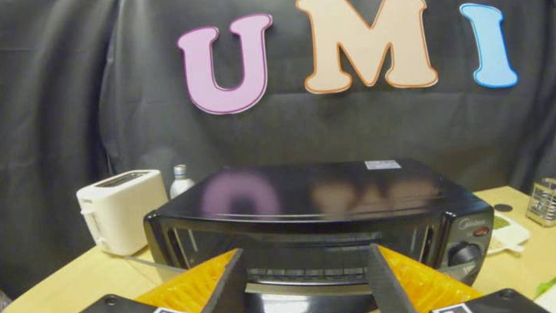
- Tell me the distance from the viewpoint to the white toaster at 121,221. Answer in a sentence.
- The camera is 435 mm from the white toaster at 121,221.
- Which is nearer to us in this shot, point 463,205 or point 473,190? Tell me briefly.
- Point 463,205, I think.
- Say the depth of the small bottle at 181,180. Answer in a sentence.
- It's 498 mm away.
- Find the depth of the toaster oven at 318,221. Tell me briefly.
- Around 184 mm.
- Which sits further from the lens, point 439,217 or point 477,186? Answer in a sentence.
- Point 477,186 sits farther back.
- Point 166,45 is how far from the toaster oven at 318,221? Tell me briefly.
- roughly 766 mm
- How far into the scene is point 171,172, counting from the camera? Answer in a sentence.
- I'd estimate 753 mm.
